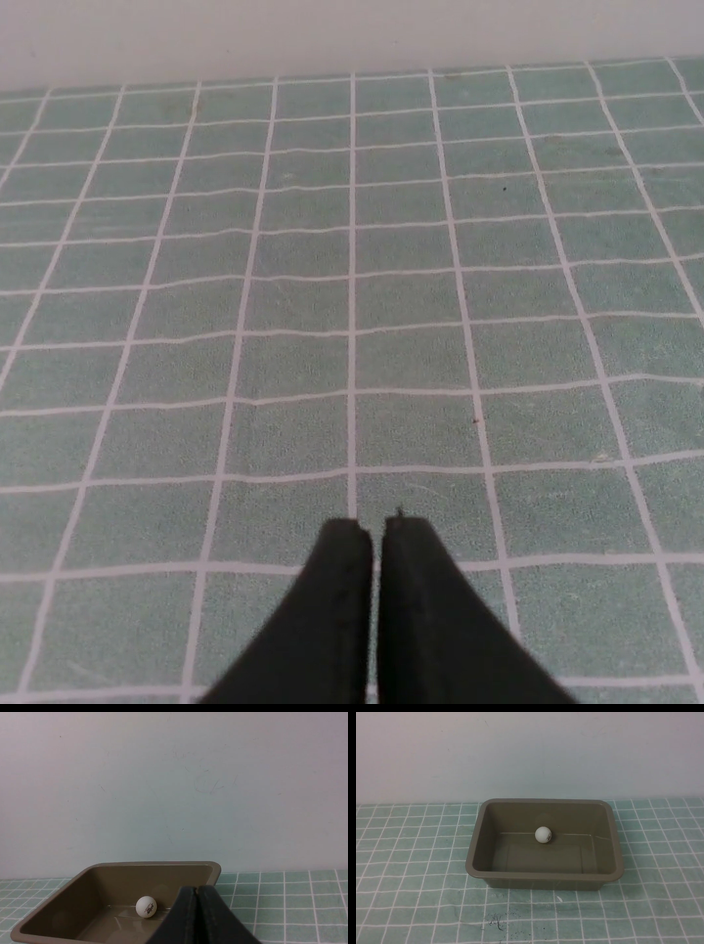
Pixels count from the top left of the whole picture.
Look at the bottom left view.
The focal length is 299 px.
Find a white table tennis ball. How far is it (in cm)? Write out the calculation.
Location: (146, 907)
Edges: (138, 899), (153, 914)
Size in pixels = sqrt((153 - 138)**2 + (914 - 899)**2) = 21 px
Actual size ~ 4.0 cm
Depth = focal length * actual size / size in pixels = 299 * 4.0 / 21 = 57.0 cm
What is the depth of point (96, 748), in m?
0.635
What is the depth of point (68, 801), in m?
0.721
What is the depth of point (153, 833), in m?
0.694
